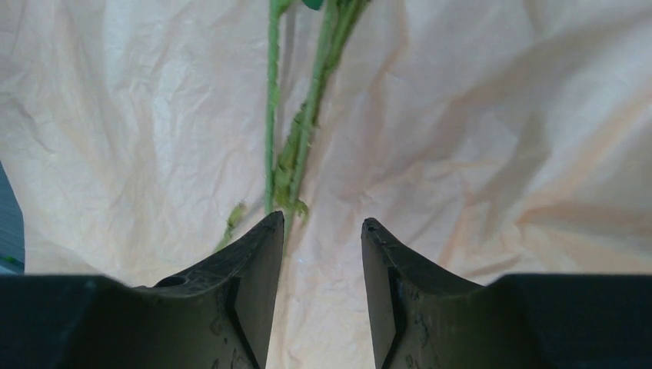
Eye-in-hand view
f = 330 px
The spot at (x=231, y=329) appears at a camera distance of 3 in.
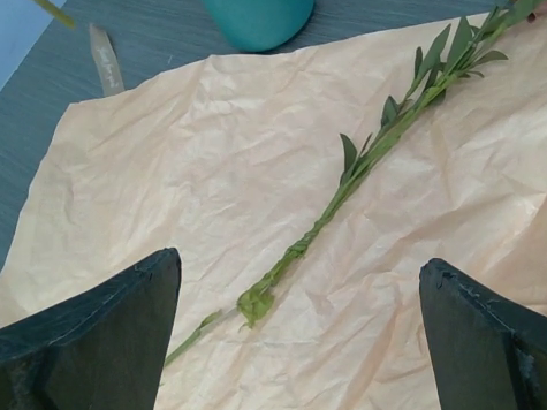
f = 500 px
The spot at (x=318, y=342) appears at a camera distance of 14 in.
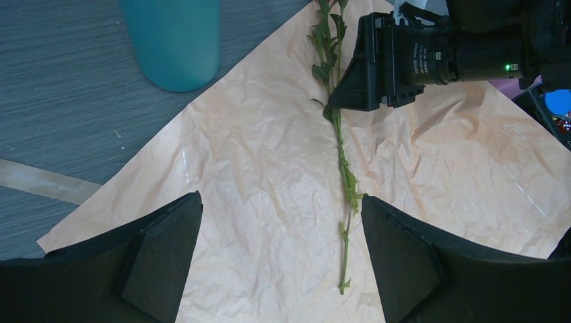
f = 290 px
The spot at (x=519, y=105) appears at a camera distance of 19 in.
